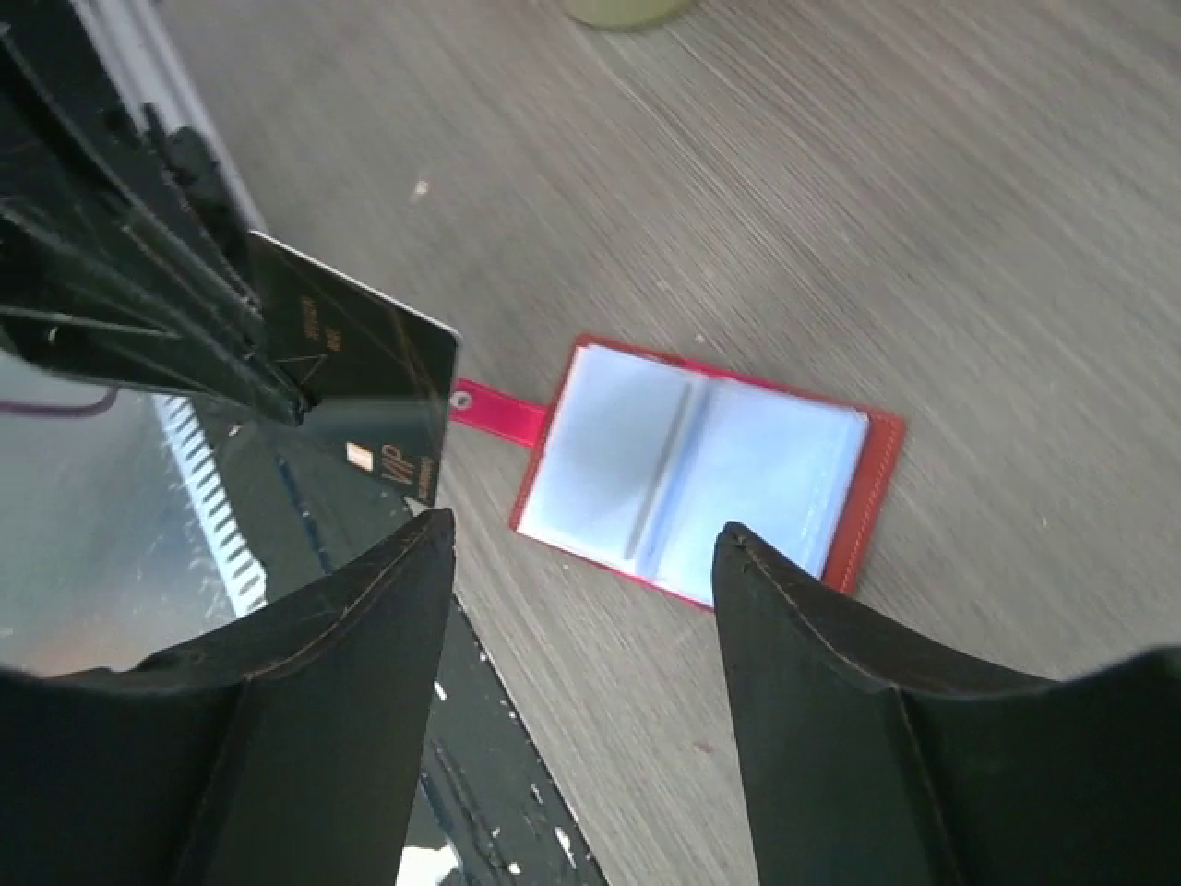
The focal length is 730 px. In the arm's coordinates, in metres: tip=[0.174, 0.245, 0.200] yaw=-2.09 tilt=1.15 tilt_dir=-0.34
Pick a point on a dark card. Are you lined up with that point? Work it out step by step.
Dark card: pixel (371, 360)
Where the gripper would land if lowered straight down: (739, 579)
Gap right in the picture ≈ -0.053 m
Gap up in the picture ≈ 0.042 m
Picture right, in the arm's axes = (cos(yaw), sin(yaw)) = (cos(-2.09), sin(-2.09)) = (-0.496, -0.868)
Picture up, in the arm's axes = (-sin(yaw), cos(yaw)) = (0.868, -0.496)
Move = gap right · picture right + gap up · picture up = -0.053 · (-0.496, -0.868) + 0.042 · (0.868, -0.496) = (0.063, 0.025) m
Target = tip + move = (0.174, 0.245) + (0.063, 0.025) = (0.237, 0.270) m
Distance to move = √(0.063² + 0.025²) = 0.068 m
Lined up (within 0.02 m)? 0.068 ≥ 0.02, so no
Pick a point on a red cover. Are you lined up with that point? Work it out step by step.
Red cover: pixel (513, 419)
Where the gripper would land if lowered straight down: (739, 579)
Gap right in the picture ≈ -0.106 m
Gap up in the picture ≈ 0.079 m
Picture right, in the arm's axes = (cos(yaw), sin(yaw)) = (cos(-2.09), sin(-2.09)) = (-0.496, -0.868)
Picture up, in the arm's axes = (-sin(yaw), cos(yaw)) = (0.868, -0.496)
Move = gap right · picture right + gap up · picture up = -0.106 · (-0.496, -0.868) + 0.079 · (0.868, -0.496) = (0.121, 0.053) m
Target = tip + move = (0.174, 0.245) + (0.121, 0.053) = (0.295, 0.298) m
Distance to move = √(0.121² + 0.053²) = 0.132 m
Lined up (within 0.02 m)? 0.132 ≥ 0.02, so no
